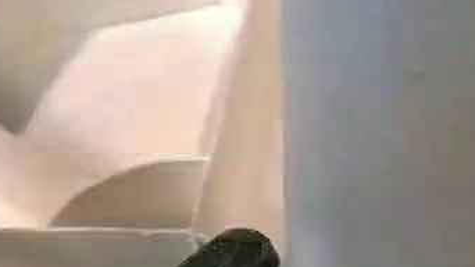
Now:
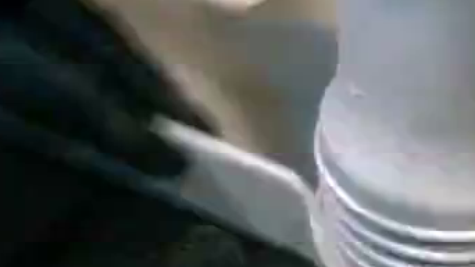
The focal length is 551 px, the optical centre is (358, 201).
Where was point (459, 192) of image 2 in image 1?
moved
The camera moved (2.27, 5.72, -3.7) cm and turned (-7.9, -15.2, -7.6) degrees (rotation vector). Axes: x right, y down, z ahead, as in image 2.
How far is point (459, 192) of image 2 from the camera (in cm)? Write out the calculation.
Same point in image 1: it moved, so can't triangulate
Depth by eye ≈ 7.0 cm
